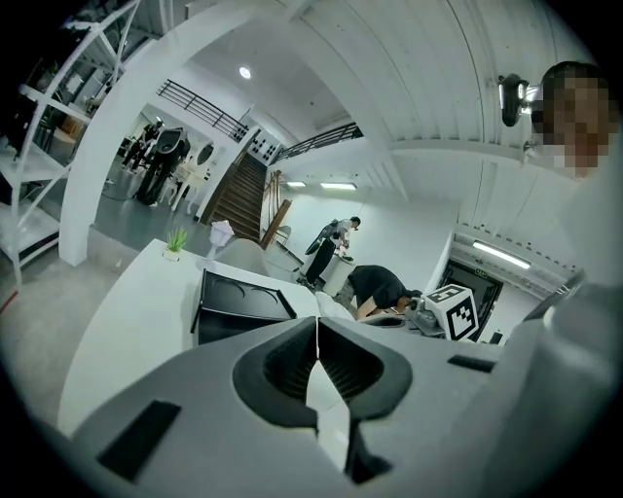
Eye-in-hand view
Prompt: Give a pixel on any box, and its distance along the optical axis in centimetres.
Response: (238, 301), 31 cm

Prompt: What's the range from the camera to the spot at (274, 341)? Answer in a sentence.
Response: That's 6 cm.

